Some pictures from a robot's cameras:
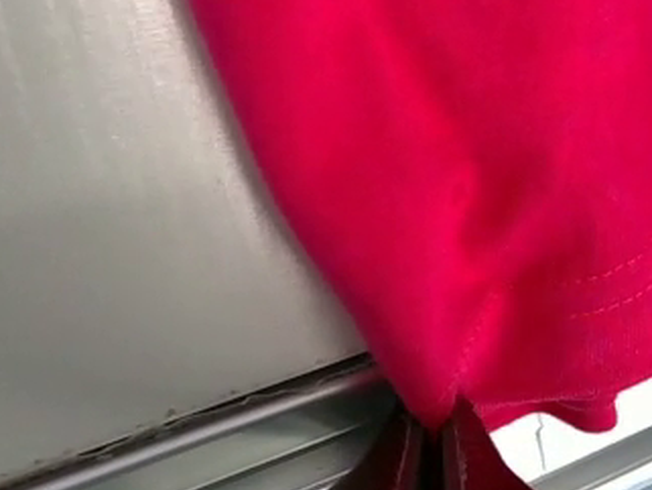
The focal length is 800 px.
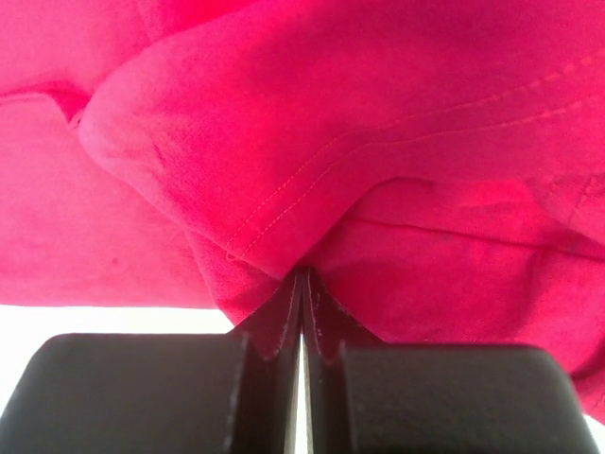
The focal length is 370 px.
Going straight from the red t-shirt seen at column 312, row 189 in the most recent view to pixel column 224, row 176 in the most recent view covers 33 mm.
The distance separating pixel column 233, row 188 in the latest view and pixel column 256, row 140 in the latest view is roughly 20 mm.
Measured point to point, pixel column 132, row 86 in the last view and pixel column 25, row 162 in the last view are 82 mm apart.
